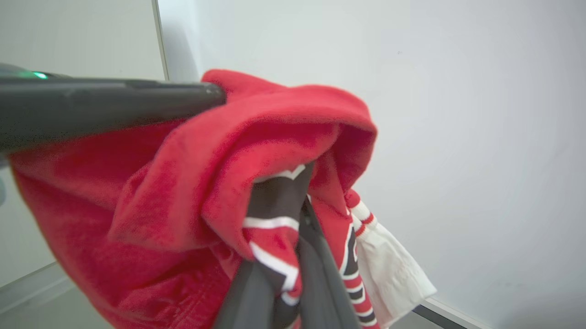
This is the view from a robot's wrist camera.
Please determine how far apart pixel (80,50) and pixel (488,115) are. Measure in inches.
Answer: Roughly 33.9 inches.
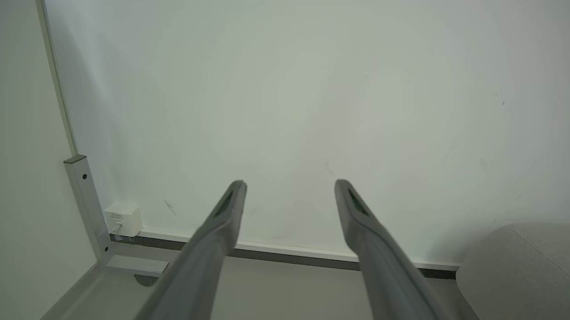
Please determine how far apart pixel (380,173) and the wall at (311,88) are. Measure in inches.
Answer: Roughly 11.9 inches.
